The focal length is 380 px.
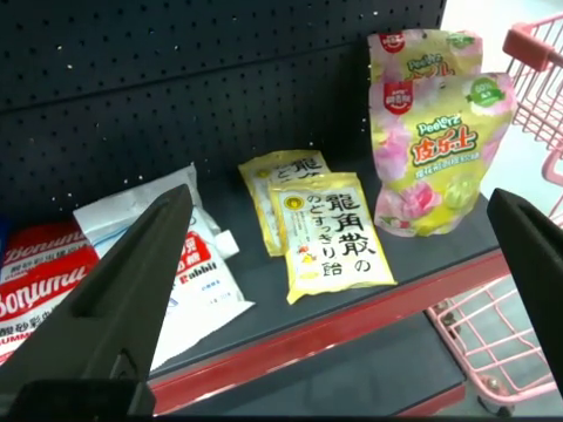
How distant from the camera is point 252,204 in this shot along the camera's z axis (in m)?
0.562

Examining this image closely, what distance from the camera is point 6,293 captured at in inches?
17.11

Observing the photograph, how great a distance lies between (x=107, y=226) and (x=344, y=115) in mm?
379

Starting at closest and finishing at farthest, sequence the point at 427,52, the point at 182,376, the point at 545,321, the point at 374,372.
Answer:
the point at 545,321 < the point at 182,376 < the point at 427,52 < the point at 374,372

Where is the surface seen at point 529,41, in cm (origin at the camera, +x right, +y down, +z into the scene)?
(29.7, -20.4, 44.1)

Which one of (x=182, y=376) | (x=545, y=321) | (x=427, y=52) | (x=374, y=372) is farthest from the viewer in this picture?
(x=374, y=372)

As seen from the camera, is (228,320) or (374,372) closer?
(228,320)

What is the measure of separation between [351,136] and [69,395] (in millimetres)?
618

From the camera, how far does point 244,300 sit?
455mm

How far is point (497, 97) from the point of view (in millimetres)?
417

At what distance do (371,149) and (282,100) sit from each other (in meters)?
0.172

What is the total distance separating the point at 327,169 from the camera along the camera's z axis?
578 mm

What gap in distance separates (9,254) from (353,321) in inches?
17.41

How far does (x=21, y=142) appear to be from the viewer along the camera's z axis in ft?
1.615

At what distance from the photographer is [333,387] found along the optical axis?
75.2cm

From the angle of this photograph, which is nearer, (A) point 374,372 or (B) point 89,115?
(B) point 89,115

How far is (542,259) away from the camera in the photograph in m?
0.094

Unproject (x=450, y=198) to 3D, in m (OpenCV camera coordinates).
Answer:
(0.214, -0.015, 0.473)

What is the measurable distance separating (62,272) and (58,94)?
206 mm

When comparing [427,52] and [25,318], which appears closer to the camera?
[25,318]

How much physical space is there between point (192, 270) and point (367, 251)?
209 millimetres

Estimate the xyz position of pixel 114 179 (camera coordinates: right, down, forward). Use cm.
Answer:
(-23.6, -4.3, 56.7)

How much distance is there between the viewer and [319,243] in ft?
1.557
